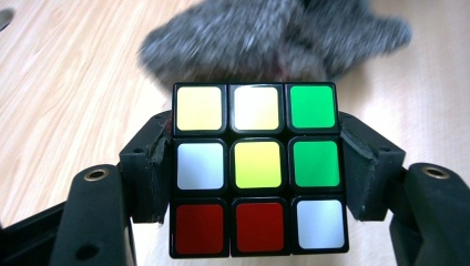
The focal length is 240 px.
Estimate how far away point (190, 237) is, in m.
0.08
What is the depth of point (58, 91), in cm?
23.5
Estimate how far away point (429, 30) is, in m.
0.18
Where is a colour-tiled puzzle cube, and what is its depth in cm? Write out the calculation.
Position in the image: (258, 205)
Opposite edges: (172, 170), (343, 170)
Span in pixels = 343 − 172 = 171 px
Real span ≈ 6.0 cm
Distance from the camera = focal length × real span / span in pixels = 240 × 6.0 / 171 = 8.4 cm
